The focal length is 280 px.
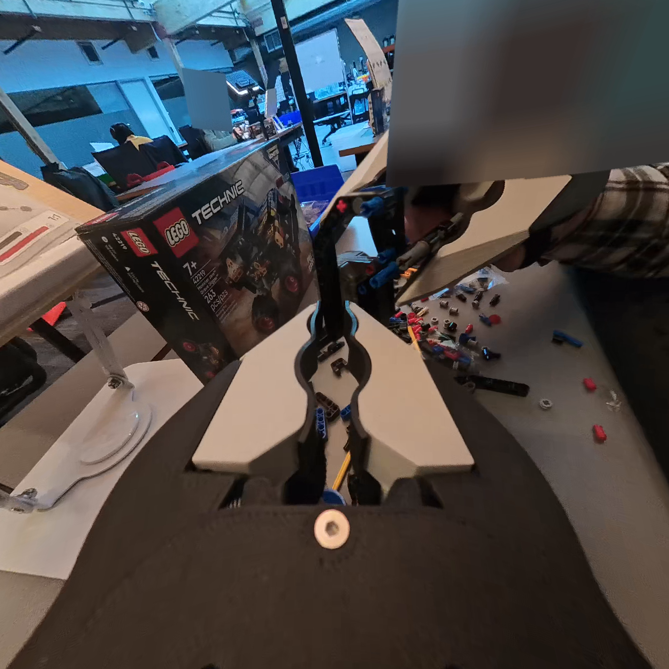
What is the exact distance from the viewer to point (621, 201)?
207mm

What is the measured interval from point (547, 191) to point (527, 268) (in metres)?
0.255

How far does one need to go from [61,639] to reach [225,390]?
5.1 centimetres

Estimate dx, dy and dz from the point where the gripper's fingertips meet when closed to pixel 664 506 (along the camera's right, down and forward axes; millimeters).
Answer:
(189, 114, 9)

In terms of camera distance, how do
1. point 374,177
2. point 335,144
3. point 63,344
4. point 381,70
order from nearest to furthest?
point 374,177 < point 63,344 < point 381,70 < point 335,144

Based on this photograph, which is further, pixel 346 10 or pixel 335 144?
pixel 346 10

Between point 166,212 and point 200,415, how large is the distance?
197 millimetres

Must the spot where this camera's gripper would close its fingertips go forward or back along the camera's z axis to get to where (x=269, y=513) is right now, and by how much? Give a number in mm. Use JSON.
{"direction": "back", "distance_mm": 100}

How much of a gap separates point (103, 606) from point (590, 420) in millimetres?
274

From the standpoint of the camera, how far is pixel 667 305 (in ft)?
0.769

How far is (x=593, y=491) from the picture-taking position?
6.83 inches

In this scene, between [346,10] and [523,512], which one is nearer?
[523,512]

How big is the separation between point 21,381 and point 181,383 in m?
1.127

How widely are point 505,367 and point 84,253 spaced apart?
38.9cm

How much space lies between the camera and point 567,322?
271mm

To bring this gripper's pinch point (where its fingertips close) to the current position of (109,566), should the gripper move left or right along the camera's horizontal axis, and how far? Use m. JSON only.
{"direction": "left", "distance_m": 0.039}

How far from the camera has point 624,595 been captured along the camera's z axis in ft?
0.462

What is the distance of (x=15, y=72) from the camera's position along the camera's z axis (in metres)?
4.381

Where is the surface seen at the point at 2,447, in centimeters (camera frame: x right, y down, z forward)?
(-40.9, 14.0, 34.6)

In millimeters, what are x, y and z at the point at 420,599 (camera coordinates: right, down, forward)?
(13, 39, 41)

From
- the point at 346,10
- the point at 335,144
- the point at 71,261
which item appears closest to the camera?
the point at 71,261

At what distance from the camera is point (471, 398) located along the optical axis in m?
0.080

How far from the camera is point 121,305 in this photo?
8.030ft

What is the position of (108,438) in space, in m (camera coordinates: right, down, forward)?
(-0.236, 0.109, 0.294)

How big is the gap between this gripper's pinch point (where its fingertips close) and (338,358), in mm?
155

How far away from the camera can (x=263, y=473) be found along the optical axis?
2.54 inches
